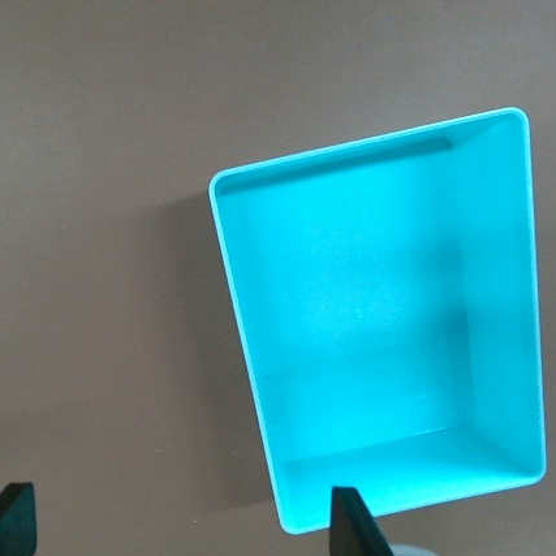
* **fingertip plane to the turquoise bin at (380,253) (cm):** 33.4
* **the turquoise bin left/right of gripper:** right
